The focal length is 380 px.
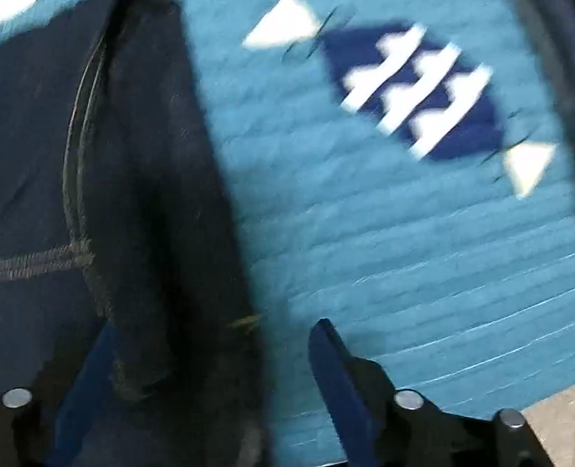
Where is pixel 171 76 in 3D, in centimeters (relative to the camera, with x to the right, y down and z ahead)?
(-6.0, -8.7, 18.7)

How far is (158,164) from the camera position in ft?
0.585

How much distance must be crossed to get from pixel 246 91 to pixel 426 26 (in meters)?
0.120

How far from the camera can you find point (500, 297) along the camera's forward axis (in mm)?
192

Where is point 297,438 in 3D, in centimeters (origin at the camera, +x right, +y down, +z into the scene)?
(1.0, 11.4, 18.9)

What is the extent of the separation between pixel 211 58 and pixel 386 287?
16.0cm

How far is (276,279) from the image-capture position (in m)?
0.191

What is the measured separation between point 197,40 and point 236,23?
0.026 meters

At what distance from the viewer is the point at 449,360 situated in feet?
0.634

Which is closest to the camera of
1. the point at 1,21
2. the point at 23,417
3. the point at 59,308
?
the point at 23,417

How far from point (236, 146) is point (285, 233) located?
0.053 metres

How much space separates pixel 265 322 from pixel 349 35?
0.164m

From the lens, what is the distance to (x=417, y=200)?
193 millimetres

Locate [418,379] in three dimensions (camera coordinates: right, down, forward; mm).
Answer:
(78, 81, 193)

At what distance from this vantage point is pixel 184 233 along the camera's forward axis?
0.177 meters

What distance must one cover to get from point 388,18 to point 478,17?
0.220ft

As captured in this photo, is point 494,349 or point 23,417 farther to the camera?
point 494,349

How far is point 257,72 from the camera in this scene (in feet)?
0.643

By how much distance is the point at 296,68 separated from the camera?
0.194 m

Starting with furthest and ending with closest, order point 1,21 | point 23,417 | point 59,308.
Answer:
point 1,21
point 59,308
point 23,417

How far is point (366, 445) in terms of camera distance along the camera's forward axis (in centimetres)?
7.5

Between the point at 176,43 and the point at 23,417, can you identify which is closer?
the point at 23,417
